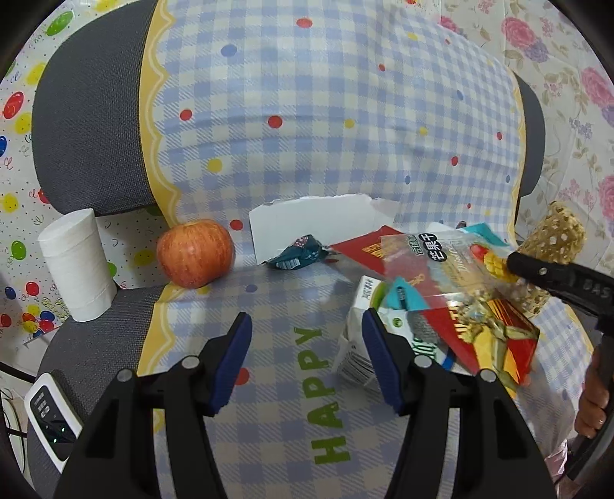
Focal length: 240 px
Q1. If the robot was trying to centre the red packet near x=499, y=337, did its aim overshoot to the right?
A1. no

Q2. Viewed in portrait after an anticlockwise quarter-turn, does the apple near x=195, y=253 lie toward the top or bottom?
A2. bottom

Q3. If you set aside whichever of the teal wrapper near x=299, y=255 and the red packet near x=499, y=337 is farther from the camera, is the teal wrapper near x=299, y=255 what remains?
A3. no

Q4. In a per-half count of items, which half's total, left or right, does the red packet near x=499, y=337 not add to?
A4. left

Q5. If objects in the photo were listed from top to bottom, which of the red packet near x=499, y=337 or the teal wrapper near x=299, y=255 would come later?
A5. the red packet

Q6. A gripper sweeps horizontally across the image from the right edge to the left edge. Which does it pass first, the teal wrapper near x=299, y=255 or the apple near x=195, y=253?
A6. the teal wrapper

